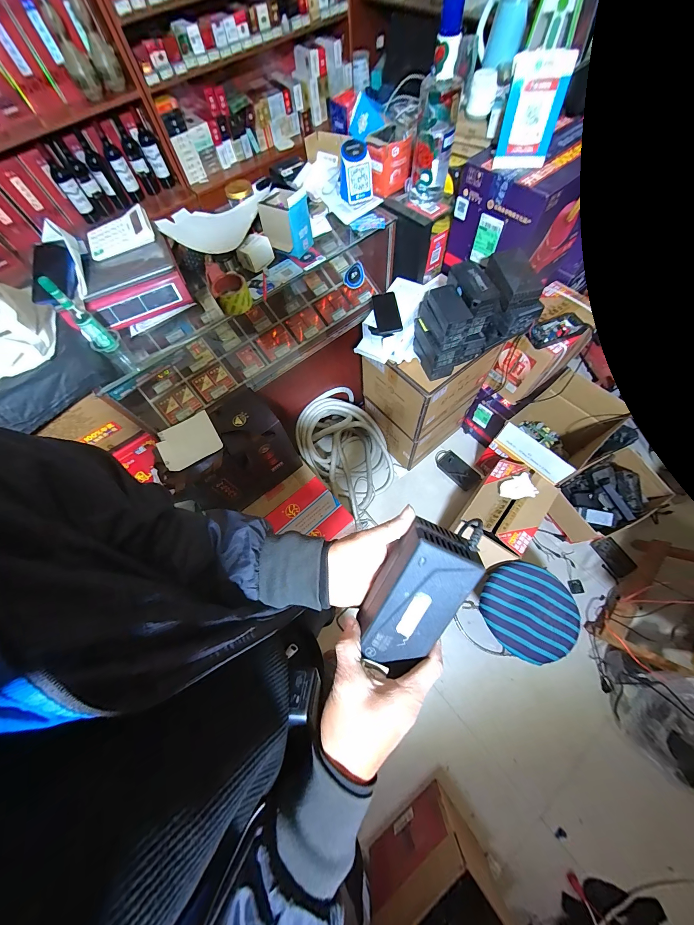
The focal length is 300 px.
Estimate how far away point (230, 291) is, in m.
0.778
